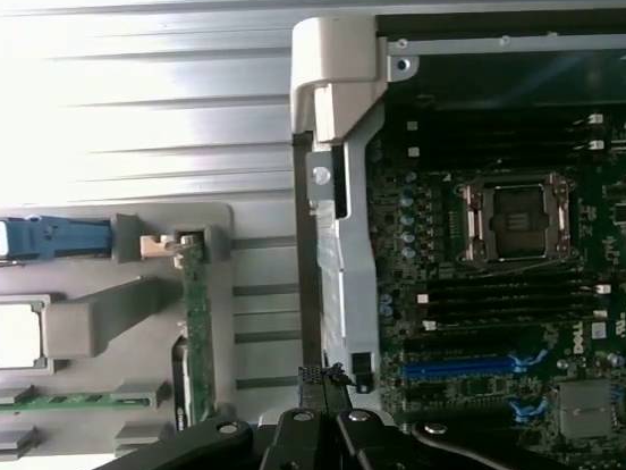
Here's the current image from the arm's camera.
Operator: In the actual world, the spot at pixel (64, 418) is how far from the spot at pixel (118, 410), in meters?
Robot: 0.046 meters
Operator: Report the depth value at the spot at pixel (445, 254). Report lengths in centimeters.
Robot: 36.5 centimeters
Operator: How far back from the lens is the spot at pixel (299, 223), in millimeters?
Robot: 361 millimeters
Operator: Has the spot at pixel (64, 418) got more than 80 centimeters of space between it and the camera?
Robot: No
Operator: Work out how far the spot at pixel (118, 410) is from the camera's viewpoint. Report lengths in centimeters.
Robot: 36.3 centimeters
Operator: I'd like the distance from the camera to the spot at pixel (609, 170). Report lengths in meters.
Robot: 0.373 meters
